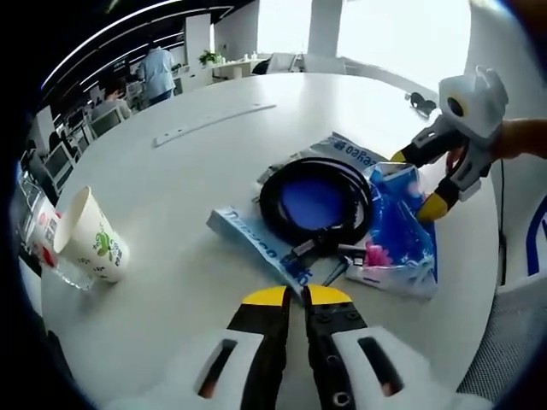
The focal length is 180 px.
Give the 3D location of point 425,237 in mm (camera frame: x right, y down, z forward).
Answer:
(132, 28, 141)

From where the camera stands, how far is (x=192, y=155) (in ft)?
0.799

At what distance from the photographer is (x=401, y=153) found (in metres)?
0.190

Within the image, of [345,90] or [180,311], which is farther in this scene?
[345,90]

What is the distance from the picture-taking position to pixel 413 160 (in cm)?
18.2

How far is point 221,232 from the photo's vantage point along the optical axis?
15.4 centimetres

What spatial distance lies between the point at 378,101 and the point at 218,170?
0.649m

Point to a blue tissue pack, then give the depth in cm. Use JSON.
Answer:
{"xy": [397, 239], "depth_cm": 14.6}

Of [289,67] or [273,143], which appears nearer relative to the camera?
[273,143]

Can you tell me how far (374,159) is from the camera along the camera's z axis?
0.220 meters

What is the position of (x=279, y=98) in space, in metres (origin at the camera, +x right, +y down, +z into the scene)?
(-0.034, -0.308, 0.433)

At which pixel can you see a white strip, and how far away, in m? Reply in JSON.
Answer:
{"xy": [213, 120], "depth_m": 0.329}

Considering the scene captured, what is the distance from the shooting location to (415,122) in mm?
445

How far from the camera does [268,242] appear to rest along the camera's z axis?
14.6 centimetres

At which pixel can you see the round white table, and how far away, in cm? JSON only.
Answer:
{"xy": [171, 196], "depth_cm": 18.6}

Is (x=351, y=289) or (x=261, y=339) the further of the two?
(x=351, y=289)

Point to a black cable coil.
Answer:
(316,201)

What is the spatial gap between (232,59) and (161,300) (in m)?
5.533

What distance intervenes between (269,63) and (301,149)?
2173 mm

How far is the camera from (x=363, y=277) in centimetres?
13.1

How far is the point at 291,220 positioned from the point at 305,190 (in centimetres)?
3.7
